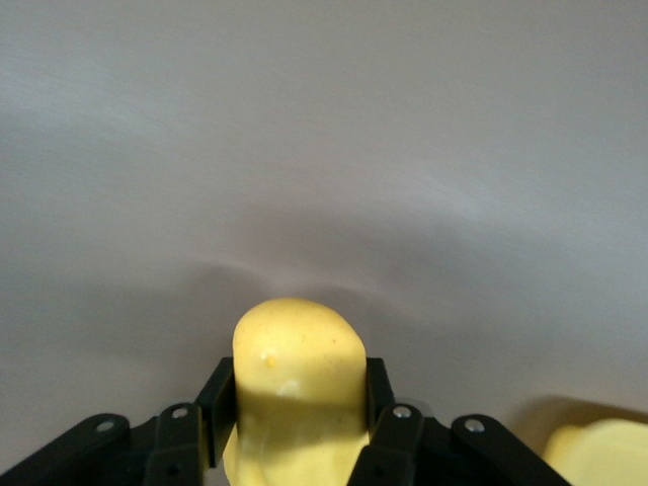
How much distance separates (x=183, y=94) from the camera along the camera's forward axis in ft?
0.62

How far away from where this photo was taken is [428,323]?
22.2 centimetres

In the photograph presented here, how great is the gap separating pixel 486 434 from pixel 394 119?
6.01 inches

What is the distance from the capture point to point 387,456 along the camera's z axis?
9.0 centimetres

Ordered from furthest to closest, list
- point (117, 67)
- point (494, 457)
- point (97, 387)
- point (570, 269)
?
point (570, 269), point (97, 387), point (117, 67), point (494, 457)

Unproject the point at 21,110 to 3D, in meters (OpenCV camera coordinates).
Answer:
(-0.141, -0.063, 0.180)

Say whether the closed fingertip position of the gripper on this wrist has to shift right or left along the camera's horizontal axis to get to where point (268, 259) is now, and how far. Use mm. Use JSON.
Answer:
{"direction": "left", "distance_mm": 20}

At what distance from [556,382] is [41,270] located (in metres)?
0.29

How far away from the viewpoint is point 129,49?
18.2cm

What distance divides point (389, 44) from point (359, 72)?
21mm

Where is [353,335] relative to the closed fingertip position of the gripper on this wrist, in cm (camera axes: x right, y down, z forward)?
(2.0, -2.9, -1.6)

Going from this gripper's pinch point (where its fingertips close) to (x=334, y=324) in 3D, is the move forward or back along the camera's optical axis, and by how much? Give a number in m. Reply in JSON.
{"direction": "back", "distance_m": 0.019}

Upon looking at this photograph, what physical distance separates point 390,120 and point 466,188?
5.6 cm

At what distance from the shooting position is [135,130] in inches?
7.37

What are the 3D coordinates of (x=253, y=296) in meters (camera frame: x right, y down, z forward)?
(-0.039, 0.026, 0.207)

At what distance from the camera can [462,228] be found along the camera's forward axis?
8.52 inches

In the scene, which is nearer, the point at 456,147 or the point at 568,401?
the point at 456,147

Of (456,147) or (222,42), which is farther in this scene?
(456,147)

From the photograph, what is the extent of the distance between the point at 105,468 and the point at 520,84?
24.2cm

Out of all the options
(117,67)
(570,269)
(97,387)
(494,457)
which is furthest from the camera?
(570,269)

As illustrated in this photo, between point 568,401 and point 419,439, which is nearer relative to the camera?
point 419,439

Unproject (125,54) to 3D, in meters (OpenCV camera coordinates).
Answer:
(-0.094, -0.090, 0.182)

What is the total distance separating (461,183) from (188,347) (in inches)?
6.70

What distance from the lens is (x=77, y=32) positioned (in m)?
0.18

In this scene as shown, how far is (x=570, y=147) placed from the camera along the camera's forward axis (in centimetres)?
21.7

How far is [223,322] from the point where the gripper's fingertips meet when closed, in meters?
0.07

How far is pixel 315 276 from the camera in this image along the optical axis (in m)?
0.21
